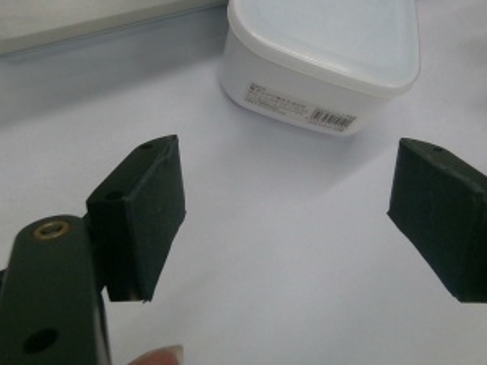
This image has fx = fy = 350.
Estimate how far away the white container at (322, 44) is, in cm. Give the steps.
Real size ~ 11.3 cm
Opposite edges: (223, 55), (419, 55)
Size in the image = 419 - 223 = 196 px
Distance from the camera = focal length * real size / size in the image = 350 * 11.3 / 196 = 20.2 cm
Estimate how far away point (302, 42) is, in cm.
18.1
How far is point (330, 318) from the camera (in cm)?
18.6
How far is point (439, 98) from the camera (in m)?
0.296
